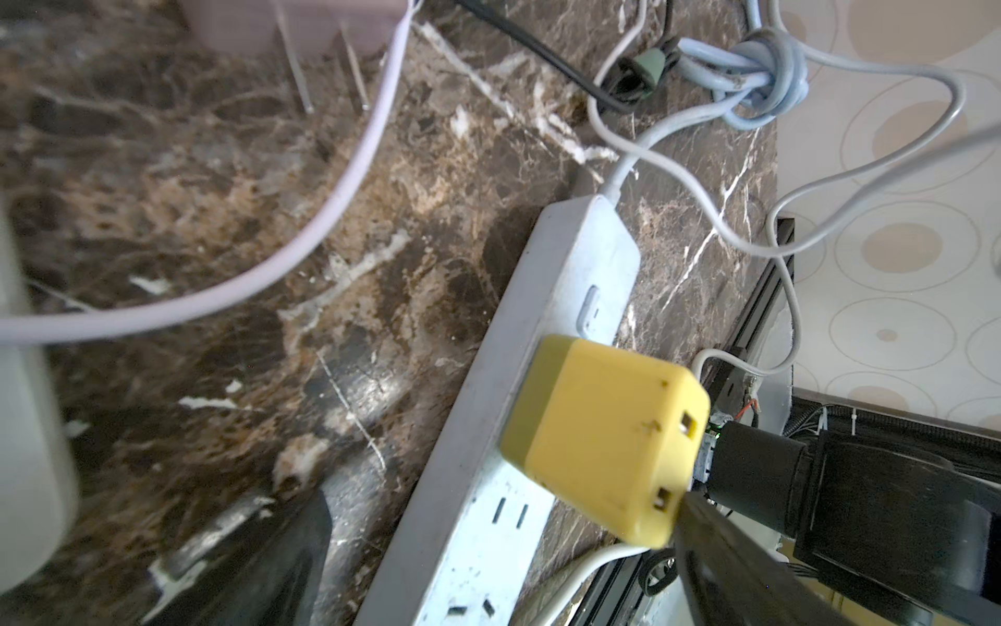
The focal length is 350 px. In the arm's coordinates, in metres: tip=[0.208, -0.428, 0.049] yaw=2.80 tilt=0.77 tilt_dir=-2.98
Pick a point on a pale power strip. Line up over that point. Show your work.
Pale power strip: pixel (574, 272)
Going straight down, the gripper lands at: (463, 484)
Gap right in the image ≈ 0.046 m
Gap up in the image ≈ 0.060 m
Image right, in the arm's axes = (cos(yaw), sin(yaw)) = (cos(2.80), sin(2.80)) = (-0.942, 0.335)
Image up, in the arm's axes = (-sin(yaw), cos(yaw)) = (-0.335, -0.942)
Move = gap right · image right + gap up · image up = 0.046 · (-0.942, 0.335) + 0.060 · (-0.335, -0.942) = (-0.063, -0.041) m
Target = tip + move = (0.208, -0.428) + (-0.063, -0.041) = (0.145, -0.469) m
Distance to move = √((-0.063)² + (-0.041)²) = 0.075 m
Lined up before the move (within 0.02 m)? 0.075 ≥ 0.02, so no
